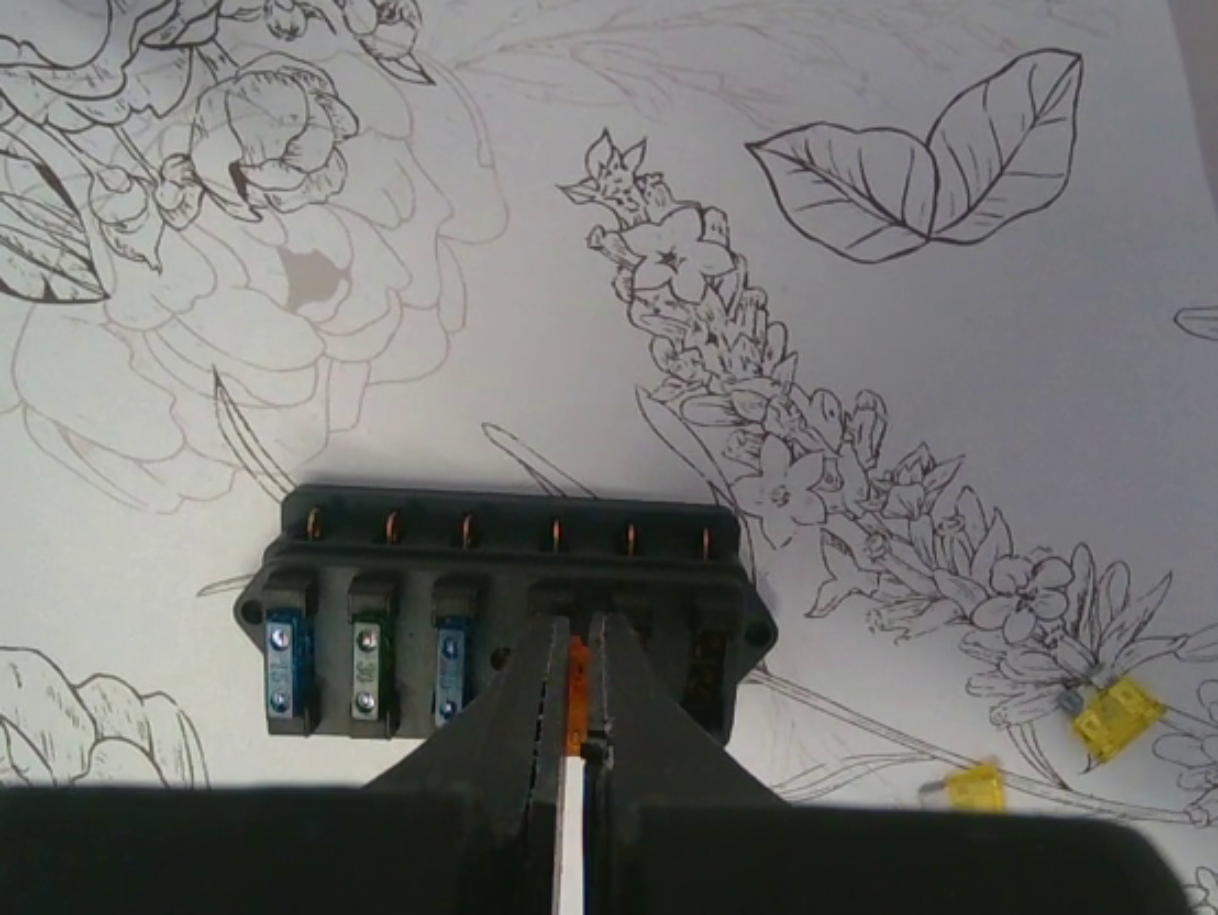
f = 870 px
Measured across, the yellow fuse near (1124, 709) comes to 1.8 cm.
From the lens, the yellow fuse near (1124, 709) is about 19.9 cm away.
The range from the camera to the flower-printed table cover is 17.6 cm.
